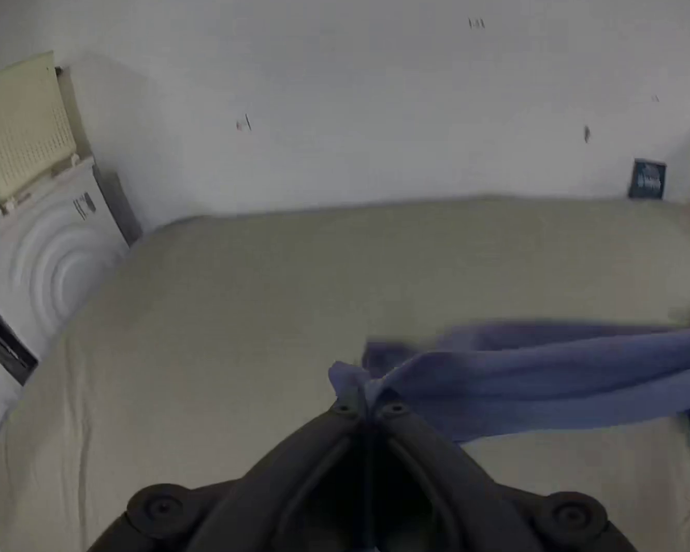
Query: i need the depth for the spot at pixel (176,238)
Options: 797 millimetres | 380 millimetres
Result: 797 millimetres
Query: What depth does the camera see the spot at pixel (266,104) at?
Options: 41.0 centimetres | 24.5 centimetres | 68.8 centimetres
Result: 68.8 centimetres
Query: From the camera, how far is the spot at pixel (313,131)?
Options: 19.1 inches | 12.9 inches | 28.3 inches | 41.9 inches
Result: 28.3 inches
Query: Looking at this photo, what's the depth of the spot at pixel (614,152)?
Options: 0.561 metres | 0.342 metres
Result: 0.561 metres
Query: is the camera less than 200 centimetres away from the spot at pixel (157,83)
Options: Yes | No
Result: Yes
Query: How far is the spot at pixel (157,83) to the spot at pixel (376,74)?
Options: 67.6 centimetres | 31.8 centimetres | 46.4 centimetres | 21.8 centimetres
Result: 67.6 centimetres
